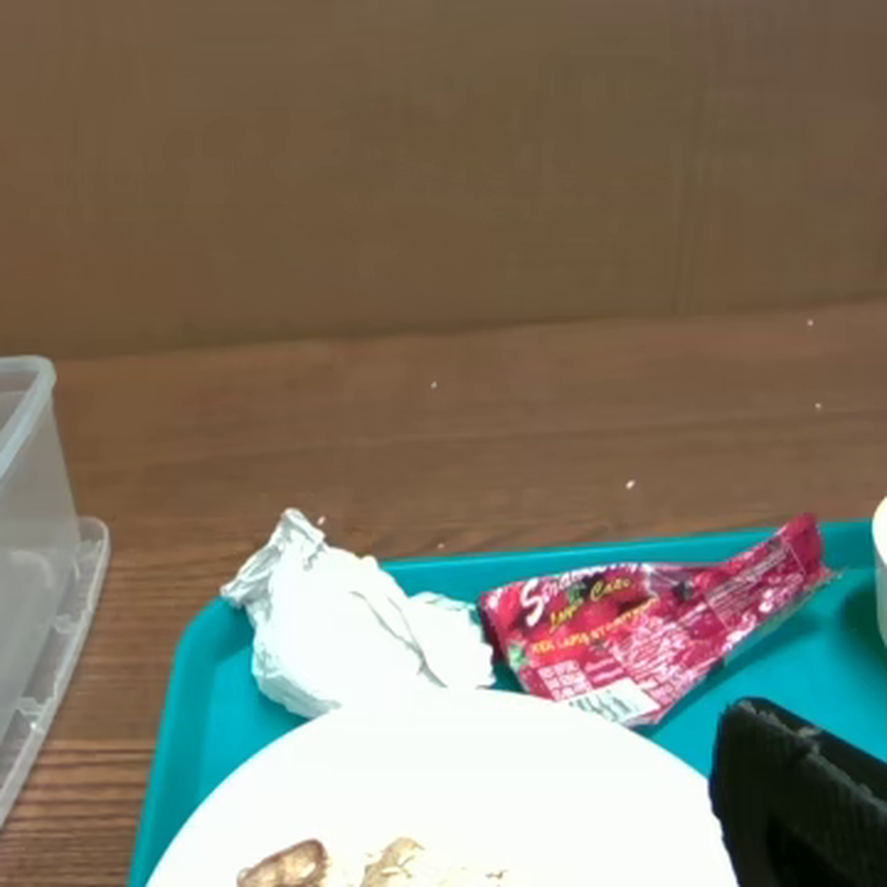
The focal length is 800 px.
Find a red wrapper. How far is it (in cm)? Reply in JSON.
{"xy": [614, 636], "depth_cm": 30.3}
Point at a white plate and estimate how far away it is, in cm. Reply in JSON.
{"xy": [494, 774], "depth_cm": 25.6}
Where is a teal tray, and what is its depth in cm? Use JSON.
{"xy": [816, 666], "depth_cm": 29.9}
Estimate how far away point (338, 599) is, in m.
0.30
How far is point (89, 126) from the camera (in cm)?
55.6
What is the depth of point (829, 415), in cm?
45.5
